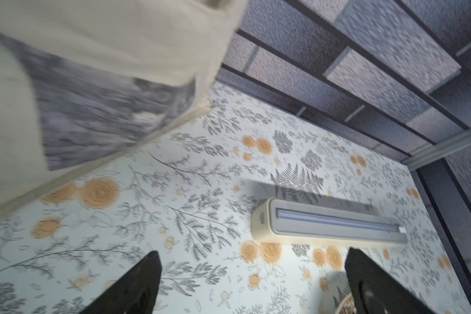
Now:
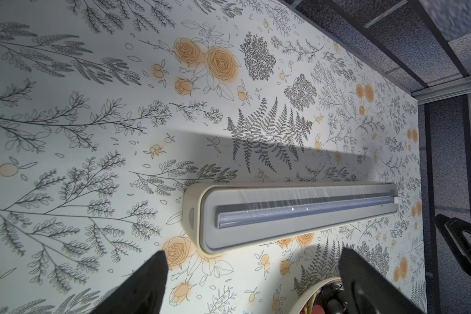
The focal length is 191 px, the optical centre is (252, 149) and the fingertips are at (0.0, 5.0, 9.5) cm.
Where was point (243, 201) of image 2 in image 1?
[290, 208]
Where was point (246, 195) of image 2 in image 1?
[290, 205]
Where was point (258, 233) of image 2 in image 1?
[301, 228]
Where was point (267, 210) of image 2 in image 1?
[304, 215]
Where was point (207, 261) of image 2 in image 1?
[268, 263]
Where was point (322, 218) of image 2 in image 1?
[342, 230]
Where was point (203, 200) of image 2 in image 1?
[269, 203]
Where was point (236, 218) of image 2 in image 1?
[288, 216]
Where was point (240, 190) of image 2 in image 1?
[286, 201]
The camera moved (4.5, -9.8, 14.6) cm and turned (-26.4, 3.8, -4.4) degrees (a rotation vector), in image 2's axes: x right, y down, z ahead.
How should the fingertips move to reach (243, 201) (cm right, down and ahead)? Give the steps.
In image 1: (290, 208)
Lens distortion: small
With the camera's turn undone = (290, 208) rotated by (26.4, -3.8, 4.4) degrees = (275, 120)
Parallax in y = 120 - 201 = -81 px
Pixels from centre = 120 - 149 = -29 px
Depth = (focal length * move down - pixels from centre * move ahead) / parallax = (191 * (-9.8) - (-29) * 14.6) / (-81) = (-1871.8 - (-423.4)) / (-81) = -1448.4 / (-81) = 17.9 cm
Right of the camera ≈ -0.8 cm
Down from the camera ≈ 4.6 cm
Offset = (right, down, depth) - fingertips = (-0.8, 4.6, 17.9) - (0.0, 5.0, 9.5) = (-0.8, -0.4, 8.4) cm
Between the fingers? no
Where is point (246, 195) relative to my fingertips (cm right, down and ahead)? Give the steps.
In image 1: (290, 205)
Lens distortion: small
With the camera's turn undone = (290, 205) rotated by (26.4, -3.8, 4.4) degrees = (275, 117)
Parallax in y = 117 - 195 = -78 px
Pixels from centre = 117 - 149 = -32 px
Depth = (focal length * move down - pixels from centre * move ahead) / parallax = (191 * (-9.8) - (-32) * 14.6) / (-78) = (-1871.8 - (-467.2)) / (-78) = -1404.6 / (-78) = 18.0 cm
Right of the camera ≈ -0.5 cm
Down from the camera ≈ 4.0 cm
Offset = (right, down, depth) - fingertips = (-0.5, 4.0, 18.0) - (0.0, 5.0, 9.5) = (-0.5, -1.0, 8.5) cm
Between the fingers? no
